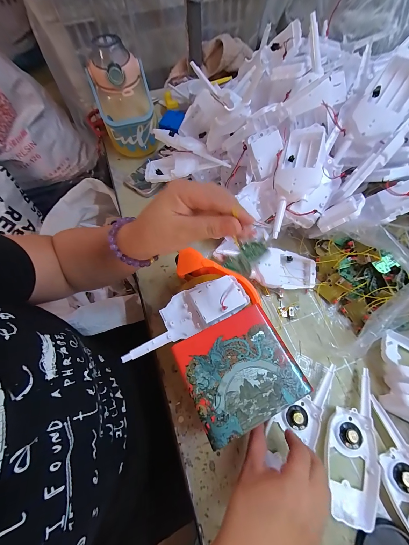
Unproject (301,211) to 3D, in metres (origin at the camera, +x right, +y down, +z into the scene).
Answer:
(0.148, -0.092, 0.328)

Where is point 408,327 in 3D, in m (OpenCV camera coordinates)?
(0.297, 0.080, 0.315)

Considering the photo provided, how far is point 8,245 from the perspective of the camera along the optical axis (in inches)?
10.00

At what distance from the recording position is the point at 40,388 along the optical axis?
0.655ft

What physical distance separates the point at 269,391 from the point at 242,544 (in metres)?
0.118

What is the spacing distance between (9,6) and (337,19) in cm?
115.0

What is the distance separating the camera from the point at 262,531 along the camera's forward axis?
0.588ft

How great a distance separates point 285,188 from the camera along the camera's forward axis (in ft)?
1.052

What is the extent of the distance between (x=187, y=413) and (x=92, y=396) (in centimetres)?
12.8

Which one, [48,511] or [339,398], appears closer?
[48,511]

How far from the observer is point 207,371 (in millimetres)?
233

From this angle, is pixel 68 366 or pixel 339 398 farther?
pixel 339 398

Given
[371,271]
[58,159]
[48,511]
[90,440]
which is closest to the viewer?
[48,511]

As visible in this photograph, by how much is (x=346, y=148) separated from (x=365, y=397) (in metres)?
0.362

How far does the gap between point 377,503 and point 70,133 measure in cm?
117.7

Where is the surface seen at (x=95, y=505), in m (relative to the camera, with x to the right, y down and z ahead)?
(-0.099, 0.212, 0.197)

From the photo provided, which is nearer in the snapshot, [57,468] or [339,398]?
[57,468]

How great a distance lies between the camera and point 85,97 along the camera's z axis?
25.20 inches

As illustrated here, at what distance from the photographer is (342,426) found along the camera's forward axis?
0.281 m

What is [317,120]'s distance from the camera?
348 millimetres

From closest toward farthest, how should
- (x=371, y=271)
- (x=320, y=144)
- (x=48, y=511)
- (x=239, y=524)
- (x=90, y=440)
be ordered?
(x=48, y=511) < (x=239, y=524) < (x=90, y=440) < (x=320, y=144) < (x=371, y=271)

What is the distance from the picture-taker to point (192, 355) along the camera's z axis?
0.240 m

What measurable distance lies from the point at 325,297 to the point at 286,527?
279mm
